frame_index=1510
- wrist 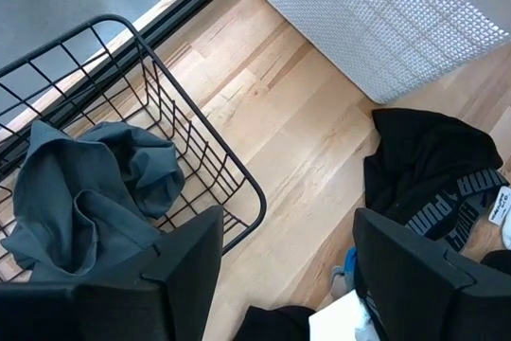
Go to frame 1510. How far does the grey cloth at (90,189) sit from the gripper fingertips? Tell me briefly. 8.2 inches in a straight line.
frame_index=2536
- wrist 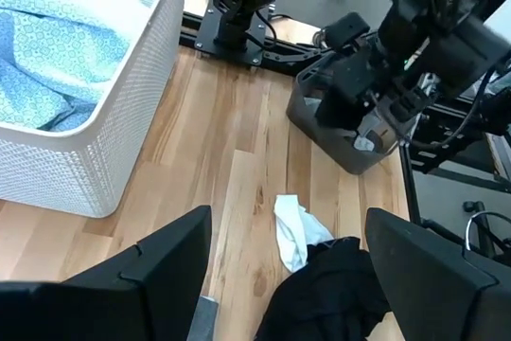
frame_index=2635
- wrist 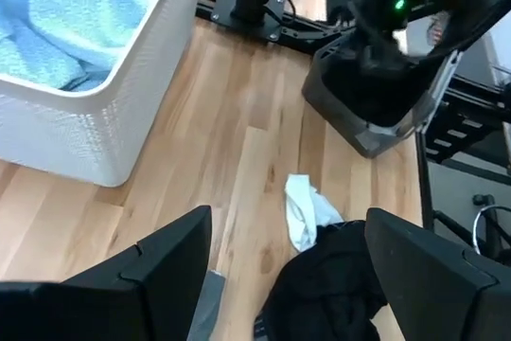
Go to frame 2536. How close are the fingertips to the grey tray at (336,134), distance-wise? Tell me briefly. My estimate: 16.9 inches.
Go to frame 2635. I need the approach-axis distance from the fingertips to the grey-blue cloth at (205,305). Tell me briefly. 7.4 inches or so.
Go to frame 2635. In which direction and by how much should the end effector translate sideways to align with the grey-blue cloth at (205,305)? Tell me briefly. Maybe 3.1 inches left.
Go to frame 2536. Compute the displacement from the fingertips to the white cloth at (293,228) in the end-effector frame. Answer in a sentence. You'd move 1.3 inches right, 6.5 inches down and 11.2 inches forward.
